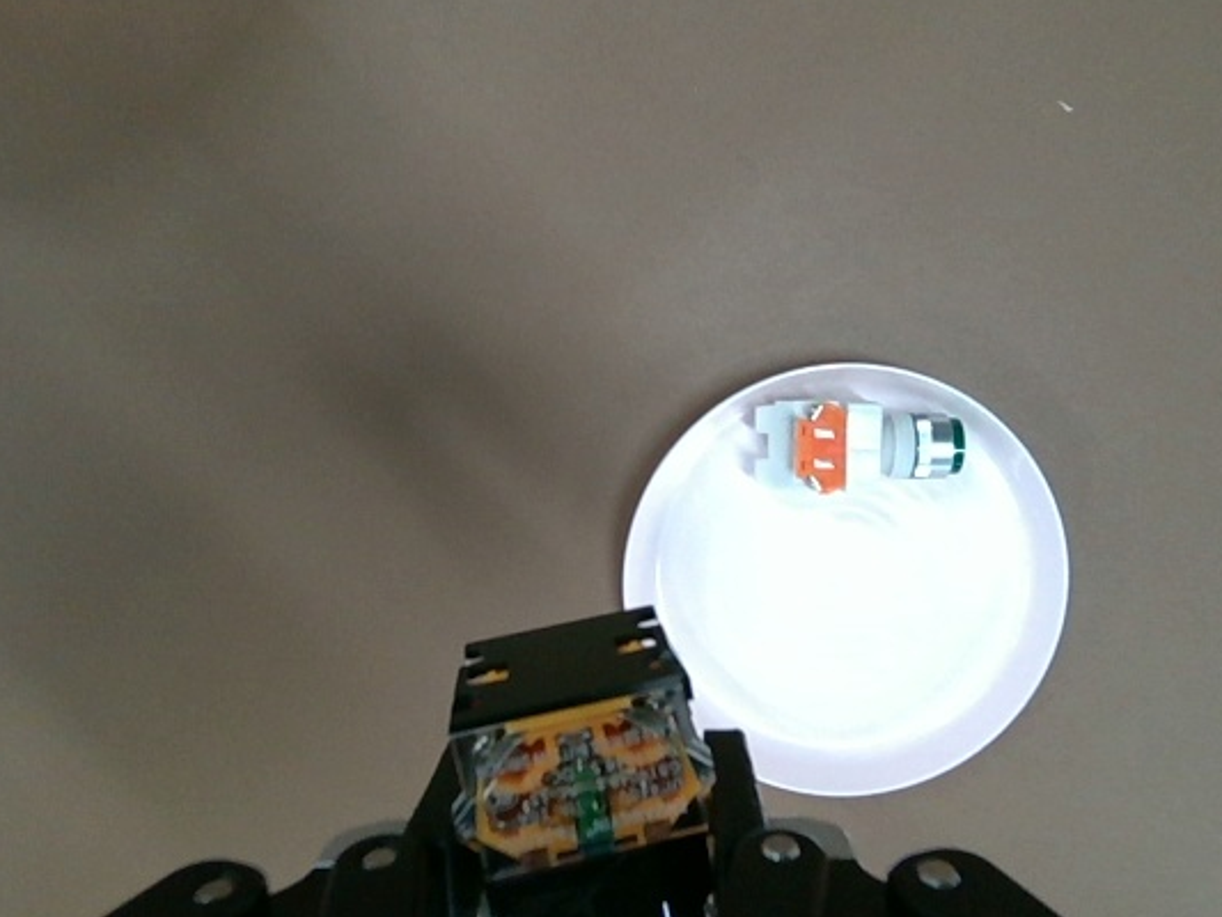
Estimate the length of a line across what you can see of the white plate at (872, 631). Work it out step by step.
Physical size ≈ 18.6 cm
Edge pixels: (745, 388), (964, 759)
Size in pixels = √((964 − 745)² + (759 − 388)²) = 431 px
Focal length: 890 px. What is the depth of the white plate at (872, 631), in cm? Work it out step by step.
Distance from the camera = focal length × physical size / size in pixels = 890 × 18.6 / 431 = 38.4 cm
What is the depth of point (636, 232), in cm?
37.2
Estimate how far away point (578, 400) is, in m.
0.380
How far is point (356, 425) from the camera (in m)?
0.383
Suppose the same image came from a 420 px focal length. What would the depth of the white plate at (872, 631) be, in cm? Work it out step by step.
Distance from the camera = focal length × physical size / size in pixels = 420 × 18.6 / 431 = 18.1 cm
